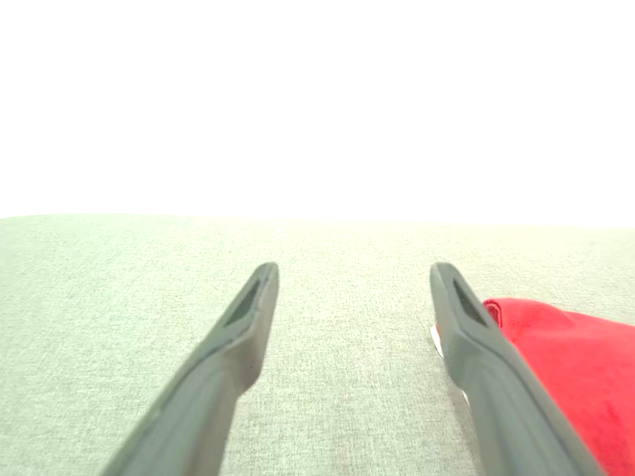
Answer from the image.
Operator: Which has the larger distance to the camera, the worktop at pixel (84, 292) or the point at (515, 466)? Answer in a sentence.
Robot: The worktop at pixel (84, 292) is the more distant one.
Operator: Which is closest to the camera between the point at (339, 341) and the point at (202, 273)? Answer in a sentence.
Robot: I'd say the point at (339, 341).
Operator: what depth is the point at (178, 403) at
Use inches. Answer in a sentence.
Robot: I'd estimate 2.7 inches.
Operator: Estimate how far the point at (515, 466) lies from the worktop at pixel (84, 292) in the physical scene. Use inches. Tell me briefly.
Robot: About 12.6 inches.
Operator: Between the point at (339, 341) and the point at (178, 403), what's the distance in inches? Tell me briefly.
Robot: About 7.7 inches.
